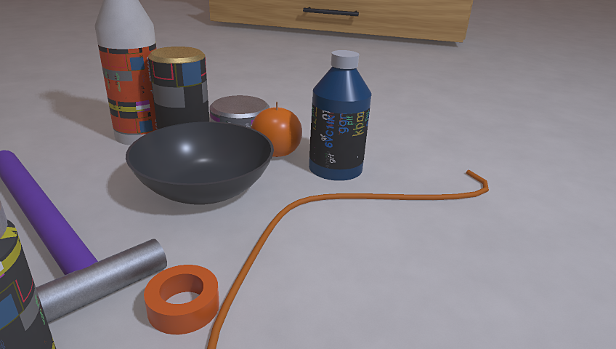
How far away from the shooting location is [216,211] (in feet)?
1.50

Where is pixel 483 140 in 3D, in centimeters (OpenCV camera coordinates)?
(25.5, -4.9, 64.6)

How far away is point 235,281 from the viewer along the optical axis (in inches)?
14.15

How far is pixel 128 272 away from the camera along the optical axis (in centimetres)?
34.4

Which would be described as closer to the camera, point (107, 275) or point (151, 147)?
point (107, 275)

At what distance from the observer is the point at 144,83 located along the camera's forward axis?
0.55 m

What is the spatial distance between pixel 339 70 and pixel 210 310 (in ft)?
0.93

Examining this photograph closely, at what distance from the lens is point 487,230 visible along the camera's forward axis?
1.467 feet

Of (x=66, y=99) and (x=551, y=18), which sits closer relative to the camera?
(x=66, y=99)

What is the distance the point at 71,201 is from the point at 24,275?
240mm

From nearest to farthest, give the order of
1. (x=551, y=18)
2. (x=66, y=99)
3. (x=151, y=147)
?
(x=151, y=147), (x=66, y=99), (x=551, y=18)

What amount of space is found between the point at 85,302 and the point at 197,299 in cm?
8.4

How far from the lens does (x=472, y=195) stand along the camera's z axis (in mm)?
499

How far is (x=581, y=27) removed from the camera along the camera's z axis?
1.56 meters

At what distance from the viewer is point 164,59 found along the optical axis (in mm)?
505

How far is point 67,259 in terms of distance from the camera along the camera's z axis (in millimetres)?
347

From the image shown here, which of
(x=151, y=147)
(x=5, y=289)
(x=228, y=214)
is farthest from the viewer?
(x=151, y=147)

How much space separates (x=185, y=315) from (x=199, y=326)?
0.02 meters

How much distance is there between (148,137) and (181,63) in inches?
3.63

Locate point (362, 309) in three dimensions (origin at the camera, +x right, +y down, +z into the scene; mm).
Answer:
(42, 105, 346)

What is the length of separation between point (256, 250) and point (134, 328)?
0.384ft

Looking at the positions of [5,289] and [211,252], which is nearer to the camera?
[5,289]

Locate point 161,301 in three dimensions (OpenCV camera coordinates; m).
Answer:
(-0.105, 0.091, 0.319)
